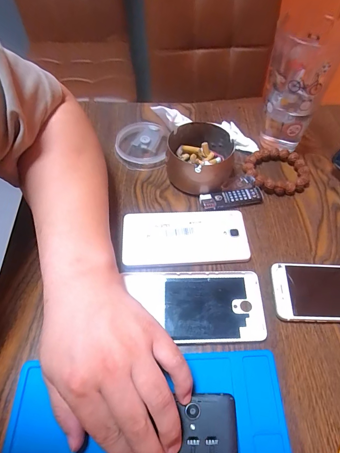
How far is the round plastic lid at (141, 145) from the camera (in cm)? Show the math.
Edge pixels: (114, 145), (166, 145)
True size across the view ≈ 7.4 cm
Apparent size = 166 - 114 = 52 px
Focal length ≈ 280 px
Distance = focal length * true size / apparent size = 280 * 7.4 / 52 = 39.8 cm
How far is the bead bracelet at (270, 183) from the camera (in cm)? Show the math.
Edge pixels: (243, 170), (309, 170)
True size across the view ≈ 9.2 cm
Apparent size = 309 - 243 = 66 px
Distance = focal length * true size / apparent size = 280 * 9.2 / 66 = 39.0 cm
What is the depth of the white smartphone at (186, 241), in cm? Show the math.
Edge pixels: (121, 240), (247, 236)
True size across the view ≈ 14.7 cm
Apparent size = sqrt((247 - 121)^2 + (240 - 236)^2) = 126 px
Distance = focal length * true size / apparent size = 280 * 14.7 / 126 = 32.7 cm
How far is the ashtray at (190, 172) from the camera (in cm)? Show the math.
Edge pixels: (198, 121), (198, 196)
True size across the view ≈ 9.8 cm
Apparent size = 196 - 121 = 75 px
Distance = focal length * true size / apparent size = 280 * 9.8 / 75 = 36.6 cm
